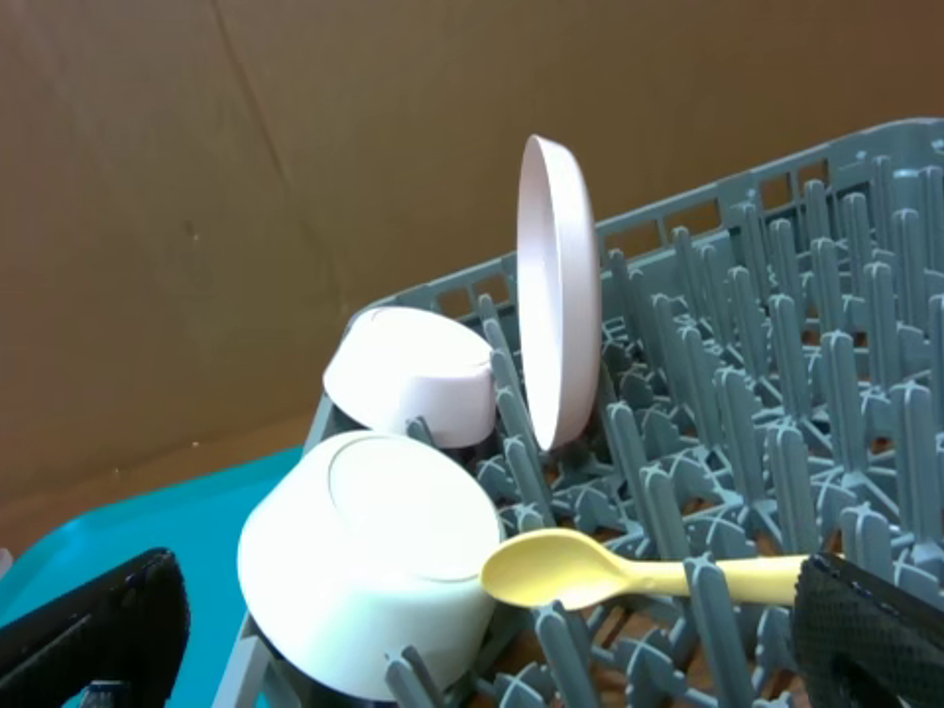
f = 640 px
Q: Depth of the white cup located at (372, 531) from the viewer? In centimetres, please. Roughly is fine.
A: Depth: 25 cm.
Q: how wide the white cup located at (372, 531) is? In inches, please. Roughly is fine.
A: roughly 4 in
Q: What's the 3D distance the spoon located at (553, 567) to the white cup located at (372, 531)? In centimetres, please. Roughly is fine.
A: approx 7 cm
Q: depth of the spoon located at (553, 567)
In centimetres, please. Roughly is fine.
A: Approximately 25 cm.
